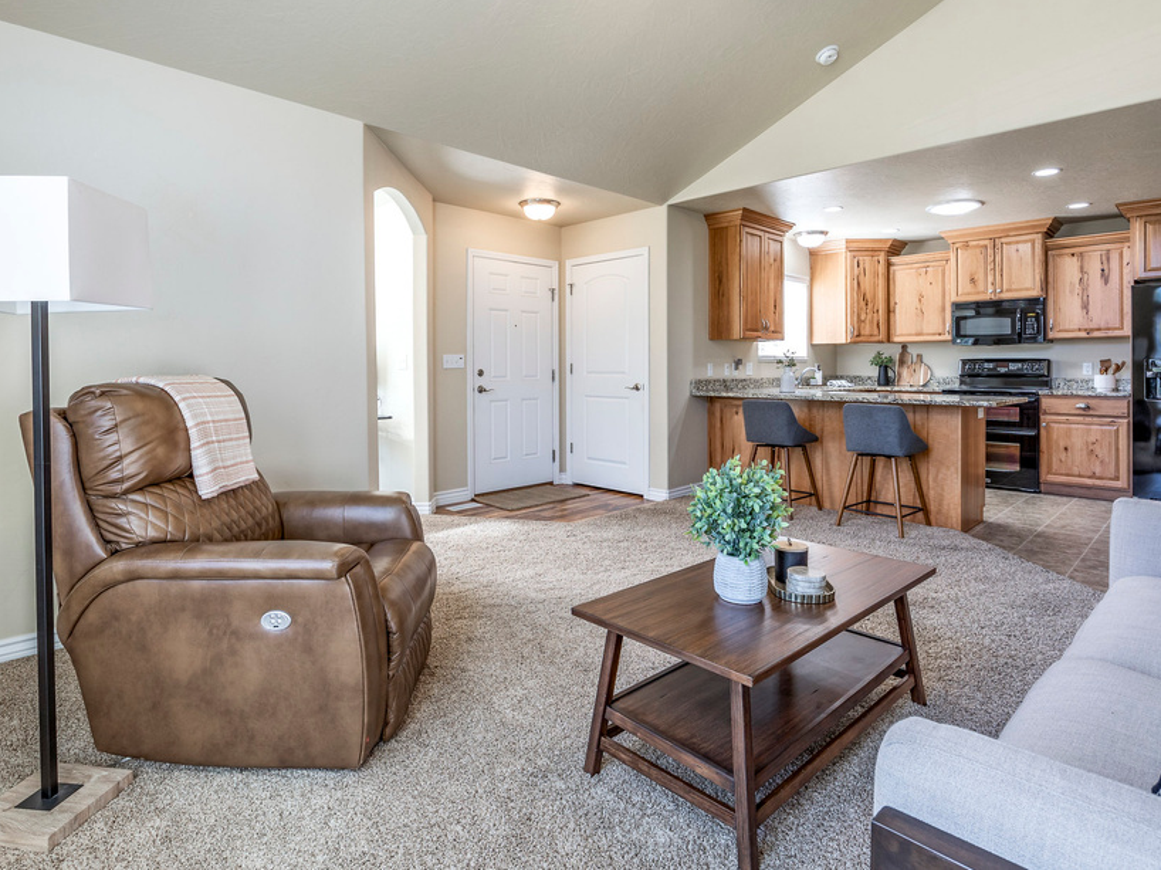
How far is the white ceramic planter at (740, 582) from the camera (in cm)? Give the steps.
Opposite edges: (713, 577), (768, 577)
Actual span ≈ 15.0 cm
Span in pixels = 768 − 713 = 55 px
Focal length ≈ 640 px
Depth = focal length × actual span ÷ span in pixels = 640 × 15.0 ÷ 55 = 174.5 cm
